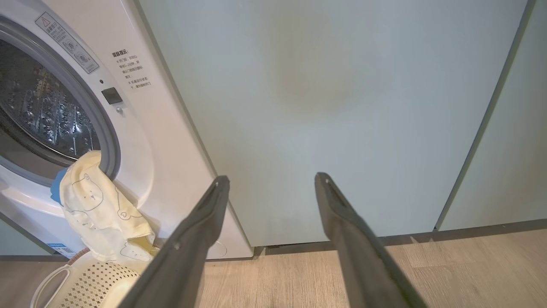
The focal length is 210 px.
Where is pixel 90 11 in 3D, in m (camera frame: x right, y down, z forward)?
(-0.203, -0.161, 0.218)

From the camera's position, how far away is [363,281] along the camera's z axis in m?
0.063

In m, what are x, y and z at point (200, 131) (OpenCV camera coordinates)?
(-0.109, -0.036, 0.312)

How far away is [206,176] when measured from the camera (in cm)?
36.9

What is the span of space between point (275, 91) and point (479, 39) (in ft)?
0.827

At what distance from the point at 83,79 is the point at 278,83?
281 millimetres

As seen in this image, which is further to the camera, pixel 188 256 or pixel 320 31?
pixel 320 31

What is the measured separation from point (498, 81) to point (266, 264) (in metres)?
0.588

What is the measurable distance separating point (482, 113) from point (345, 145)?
20.1cm

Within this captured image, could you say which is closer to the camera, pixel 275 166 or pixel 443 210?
pixel 275 166

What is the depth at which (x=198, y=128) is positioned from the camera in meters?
0.308

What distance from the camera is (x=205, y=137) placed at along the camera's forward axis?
318 millimetres

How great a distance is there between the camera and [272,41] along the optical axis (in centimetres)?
23.6

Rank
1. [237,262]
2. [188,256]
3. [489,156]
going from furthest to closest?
[237,262]
[489,156]
[188,256]

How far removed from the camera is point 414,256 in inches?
20.01

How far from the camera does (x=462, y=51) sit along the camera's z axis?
239 millimetres

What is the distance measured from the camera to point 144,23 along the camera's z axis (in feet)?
0.748
